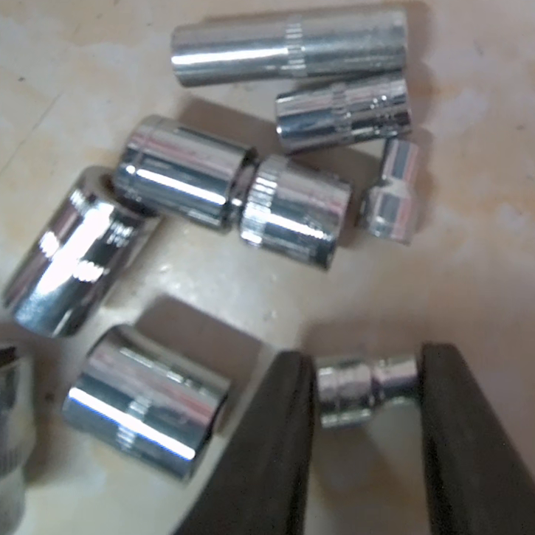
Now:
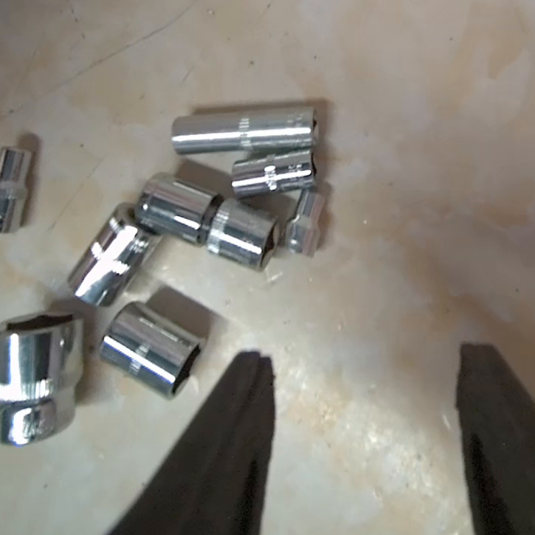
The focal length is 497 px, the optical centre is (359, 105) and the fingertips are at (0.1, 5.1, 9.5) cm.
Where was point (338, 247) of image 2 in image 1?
[444, 227]
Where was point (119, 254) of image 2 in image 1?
[88, 249]
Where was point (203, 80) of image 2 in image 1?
out of view
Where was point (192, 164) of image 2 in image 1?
[204, 104]
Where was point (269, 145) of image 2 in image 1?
[335, 66]
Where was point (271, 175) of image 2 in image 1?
[343, 115]
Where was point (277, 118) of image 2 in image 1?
[348, 24]
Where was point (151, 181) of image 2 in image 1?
[139, 130]
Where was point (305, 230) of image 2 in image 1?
[400, 202]
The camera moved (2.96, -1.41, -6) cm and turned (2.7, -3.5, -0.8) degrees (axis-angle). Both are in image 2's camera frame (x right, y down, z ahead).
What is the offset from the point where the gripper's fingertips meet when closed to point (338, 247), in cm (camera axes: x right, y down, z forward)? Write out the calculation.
In image 1: (444, 227)
Lens distortion: small
Without the rotation = (444, 227) rotated by (-2.7, 3.5, 0.8) degrees = (475, 255)
Shift in x = 475 - 338 = 137 px
Pixels from centre = 475 - 359 = 116 px
Depth = (focal length × move right - pixels from centre × move ahead) / shift = (497 × 2.96 - 116 × (-6)) / 137 = (1471.12 - (-696)) / 137 = 2167.12 / 137 = 15.8 cm
Right of the camera ≈ -0.6 cm
Down from the camera ≈ 4.2 cm
From the fingertips = (right, down, depth) - fingertips = (-0.6, 4.2, 15.8) - (0.1, 5.1, 9.5) = (-0.7, -0.9, 6.3) cm
Between the fingers? no
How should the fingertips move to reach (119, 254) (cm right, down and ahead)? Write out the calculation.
In image 1: (88, 249)
Lens distortion: small, but non-square pixels can throw off triangulation
Estimated depth ≈ 15.3 cm
Right of the camera ≈ -7.4 cm
Down from the camera ≈ 4.3 cm
From the fingertips = (right, down, depth) - fingertips = (-7.4, 4.3, 15.3) - (0.1, 5.1, 9.5) = (-7.5, -0.8, 5.8) cm
Between the fingers? no
